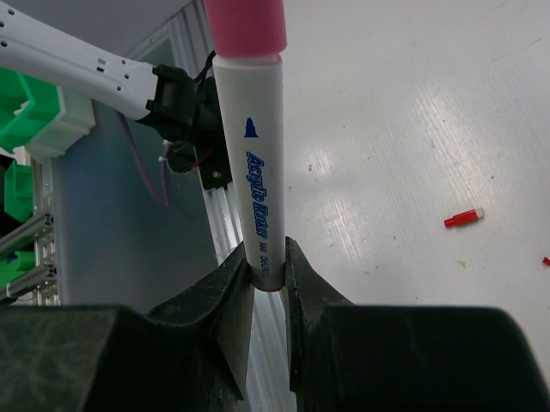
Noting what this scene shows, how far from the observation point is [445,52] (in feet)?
1.38

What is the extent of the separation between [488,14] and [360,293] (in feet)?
1.23

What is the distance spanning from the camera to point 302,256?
0.12 metres

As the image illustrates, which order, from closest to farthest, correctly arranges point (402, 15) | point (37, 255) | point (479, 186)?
point (479, 186)
point (402, 15)
point (37, 255)

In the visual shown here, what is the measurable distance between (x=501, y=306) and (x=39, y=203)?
0.92 metres

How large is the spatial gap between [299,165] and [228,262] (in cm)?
39.0

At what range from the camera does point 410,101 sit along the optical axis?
432 millimetres

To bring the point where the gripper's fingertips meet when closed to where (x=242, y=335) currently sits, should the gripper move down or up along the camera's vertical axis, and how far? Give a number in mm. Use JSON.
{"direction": "down", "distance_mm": 20}

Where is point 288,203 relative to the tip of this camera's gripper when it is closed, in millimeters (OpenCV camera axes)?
(15, -19, 341)

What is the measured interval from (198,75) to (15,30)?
301mm

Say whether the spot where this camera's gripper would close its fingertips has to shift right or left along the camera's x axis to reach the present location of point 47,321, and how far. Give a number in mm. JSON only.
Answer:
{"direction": "left", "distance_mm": 18}

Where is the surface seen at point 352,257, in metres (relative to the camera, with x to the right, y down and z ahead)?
(0.091, 0.068, 0.432)

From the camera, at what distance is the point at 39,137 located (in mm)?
699

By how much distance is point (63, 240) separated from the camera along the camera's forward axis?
2.392 ft

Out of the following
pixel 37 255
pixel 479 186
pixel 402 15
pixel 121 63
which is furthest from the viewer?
pixel 37 255

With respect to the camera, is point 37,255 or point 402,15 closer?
point 402,15

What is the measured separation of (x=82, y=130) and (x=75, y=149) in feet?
0.20

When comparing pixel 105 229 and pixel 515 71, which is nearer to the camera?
pixel 515 71

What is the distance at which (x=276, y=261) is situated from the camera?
117 mm

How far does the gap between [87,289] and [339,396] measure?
761 millimetres

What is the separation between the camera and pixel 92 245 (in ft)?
2.23

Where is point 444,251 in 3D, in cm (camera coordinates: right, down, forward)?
(18.6, 5.3, 38.3)

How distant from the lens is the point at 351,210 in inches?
17.46

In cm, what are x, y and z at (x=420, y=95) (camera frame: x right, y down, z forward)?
(17.7, -13.8, 42.7)

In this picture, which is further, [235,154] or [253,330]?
[253,330]

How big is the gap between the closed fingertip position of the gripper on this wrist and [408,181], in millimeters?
315

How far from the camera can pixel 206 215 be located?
1.812 feet
